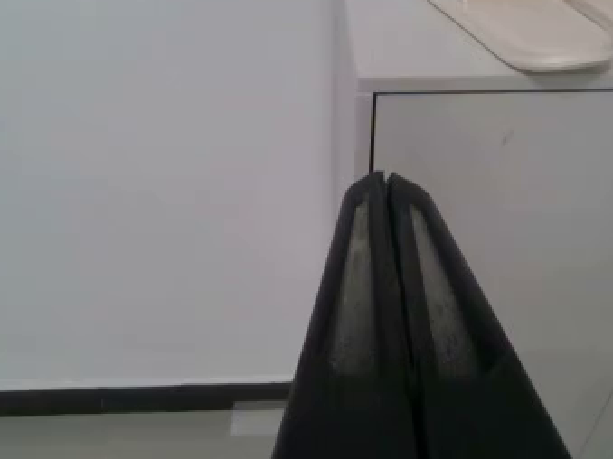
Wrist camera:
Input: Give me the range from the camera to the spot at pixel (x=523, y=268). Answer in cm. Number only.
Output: 40.7
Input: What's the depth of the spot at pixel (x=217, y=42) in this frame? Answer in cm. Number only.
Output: 56.3
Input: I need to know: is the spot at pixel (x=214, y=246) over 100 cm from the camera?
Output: nope
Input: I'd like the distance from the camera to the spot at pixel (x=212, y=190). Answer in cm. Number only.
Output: 67.0
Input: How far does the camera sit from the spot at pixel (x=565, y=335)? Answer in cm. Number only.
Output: 46.1
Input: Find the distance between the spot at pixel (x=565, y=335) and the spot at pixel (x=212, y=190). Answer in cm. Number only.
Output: 40.0
